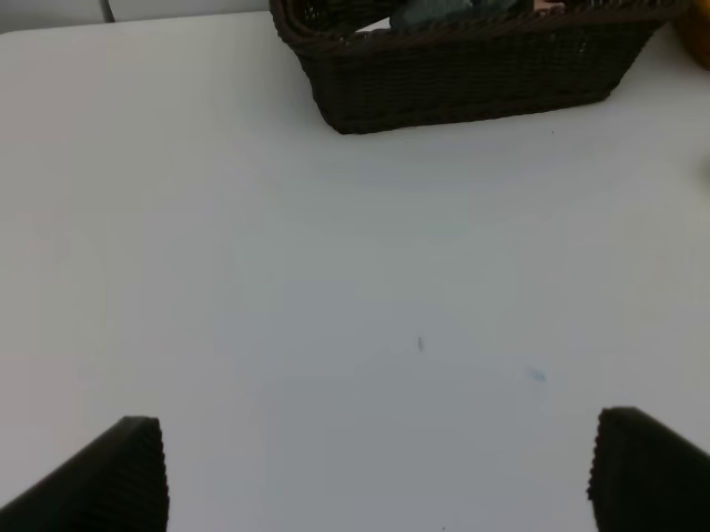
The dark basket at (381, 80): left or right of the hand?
right
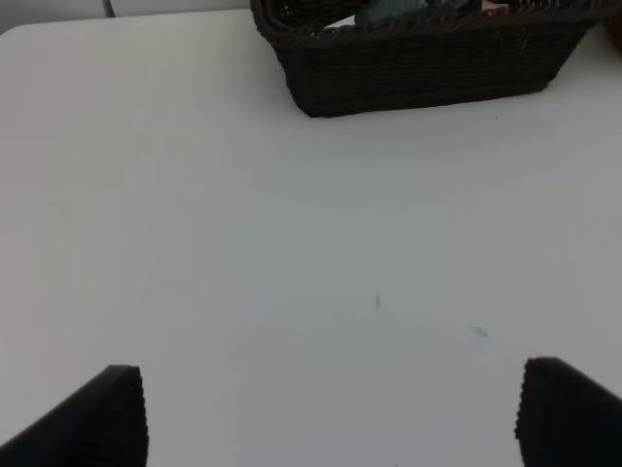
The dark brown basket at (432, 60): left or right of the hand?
right
